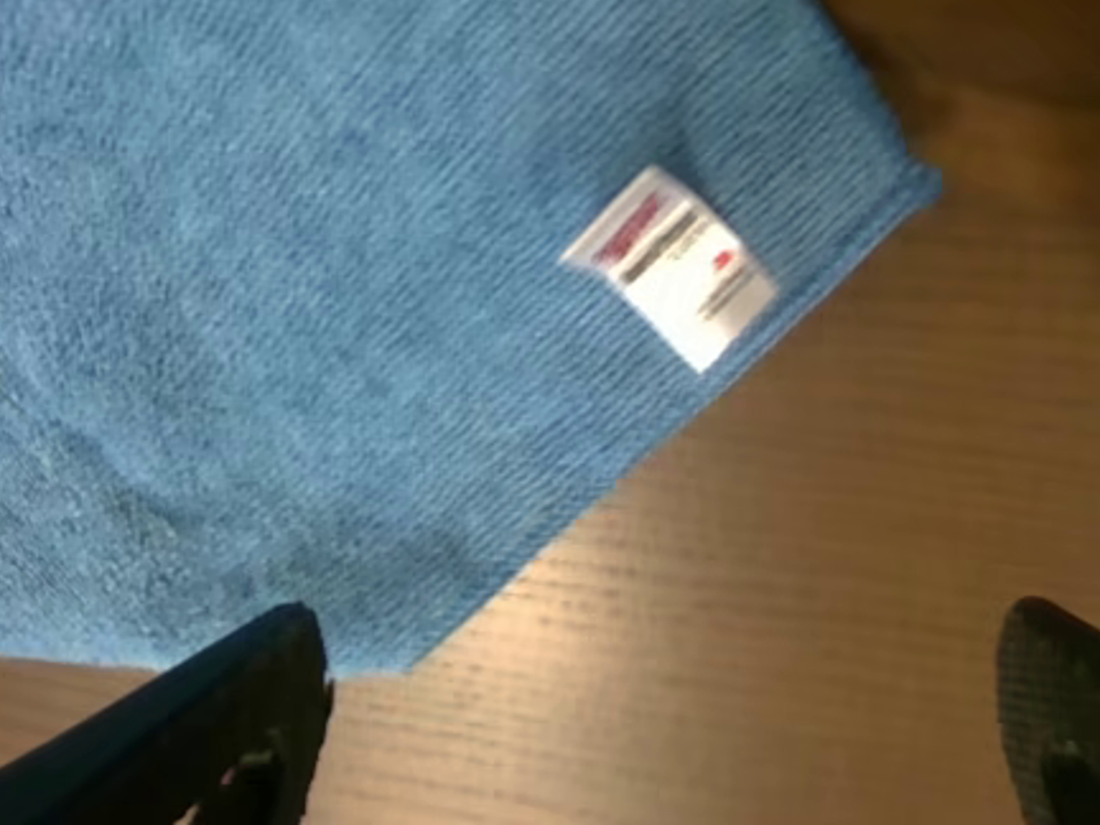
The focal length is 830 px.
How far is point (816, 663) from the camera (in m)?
0.17
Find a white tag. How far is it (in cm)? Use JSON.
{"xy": [660, 243], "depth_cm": 14.3}
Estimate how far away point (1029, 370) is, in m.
0.15
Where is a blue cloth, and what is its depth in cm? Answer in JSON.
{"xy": [245, 380], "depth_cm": 16.0}
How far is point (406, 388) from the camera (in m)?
0.16
